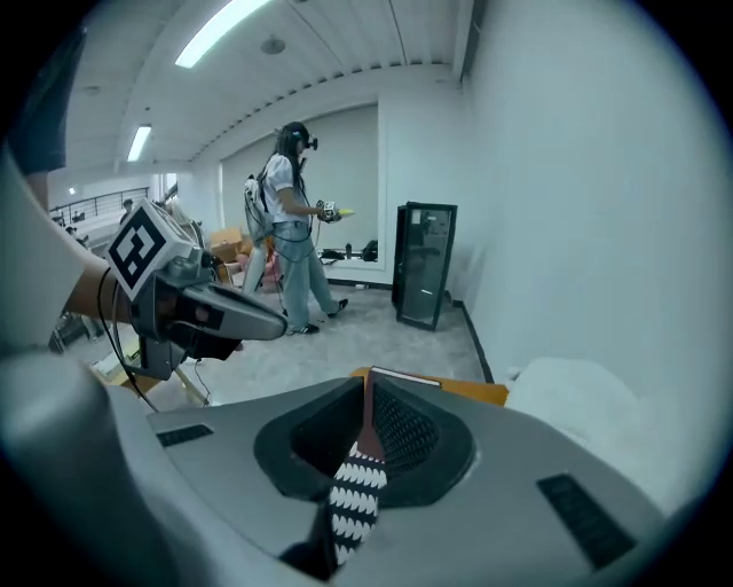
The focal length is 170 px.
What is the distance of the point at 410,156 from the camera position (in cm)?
165.3

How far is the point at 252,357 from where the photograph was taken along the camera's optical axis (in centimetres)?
116.6

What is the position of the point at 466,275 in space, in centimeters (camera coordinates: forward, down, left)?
(178.6, -18.4, -110.2)

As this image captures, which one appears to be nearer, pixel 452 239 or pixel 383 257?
pixel 452 239

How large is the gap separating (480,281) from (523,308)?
0.73 meters

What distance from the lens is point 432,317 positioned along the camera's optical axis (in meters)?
1.47

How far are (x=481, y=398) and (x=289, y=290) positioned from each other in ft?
4.36

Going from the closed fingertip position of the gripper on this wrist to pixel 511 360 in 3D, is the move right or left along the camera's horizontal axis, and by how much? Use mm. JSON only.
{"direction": "right", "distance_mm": 732}

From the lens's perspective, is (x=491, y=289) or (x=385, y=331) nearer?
(x=491, y=289)

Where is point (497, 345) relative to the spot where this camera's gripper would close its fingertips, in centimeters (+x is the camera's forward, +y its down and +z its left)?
(78.1, 27.1, -79.3)

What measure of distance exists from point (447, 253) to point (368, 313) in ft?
3.18

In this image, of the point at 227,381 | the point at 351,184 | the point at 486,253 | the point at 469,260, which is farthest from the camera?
the point at 351,184

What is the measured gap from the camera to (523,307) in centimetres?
66.3

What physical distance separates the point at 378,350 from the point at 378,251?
1.33 metres

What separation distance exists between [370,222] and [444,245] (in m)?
1.28

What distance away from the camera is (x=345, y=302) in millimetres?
1848

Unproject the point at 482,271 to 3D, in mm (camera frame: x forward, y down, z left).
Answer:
(1307, -178, -967)

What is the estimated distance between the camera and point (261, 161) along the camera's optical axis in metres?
2.28

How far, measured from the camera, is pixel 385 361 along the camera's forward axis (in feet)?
3.87

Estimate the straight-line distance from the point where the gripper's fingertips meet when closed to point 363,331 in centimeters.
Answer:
143.7

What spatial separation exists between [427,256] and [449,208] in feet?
1.31

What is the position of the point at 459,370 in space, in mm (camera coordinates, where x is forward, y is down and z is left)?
(1058, 542, -633)

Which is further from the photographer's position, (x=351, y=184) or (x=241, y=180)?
(x=241, y=180)

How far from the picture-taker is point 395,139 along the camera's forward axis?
162.2 centimetres

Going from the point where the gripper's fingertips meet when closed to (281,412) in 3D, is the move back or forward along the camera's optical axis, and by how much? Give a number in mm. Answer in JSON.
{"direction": "back", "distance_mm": 43}

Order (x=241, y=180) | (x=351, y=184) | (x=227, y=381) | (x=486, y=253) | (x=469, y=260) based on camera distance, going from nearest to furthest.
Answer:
(x=227, y=381), (x=486, y=253), (x=469, y=260), (x=351, y=184), (x=241, y=180)

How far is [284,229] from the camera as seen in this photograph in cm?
111.4
